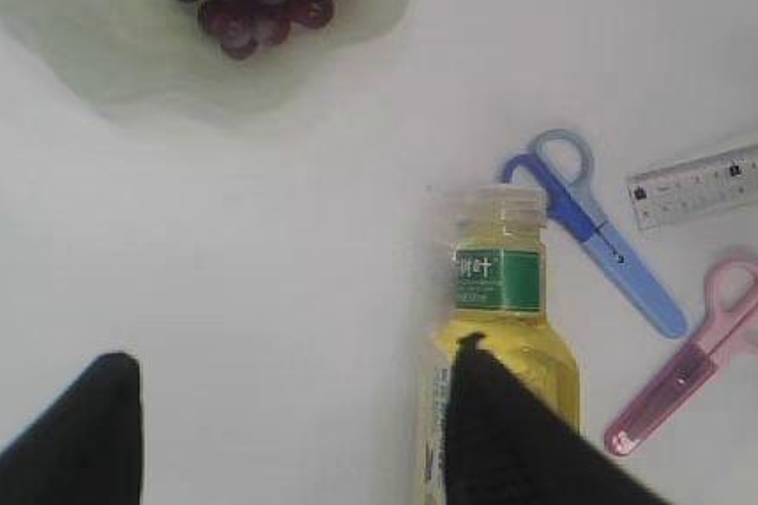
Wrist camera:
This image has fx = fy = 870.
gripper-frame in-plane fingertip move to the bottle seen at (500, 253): 9.6 cm to the right, then 9.8 cm down
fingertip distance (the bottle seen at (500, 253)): 29.1 cm
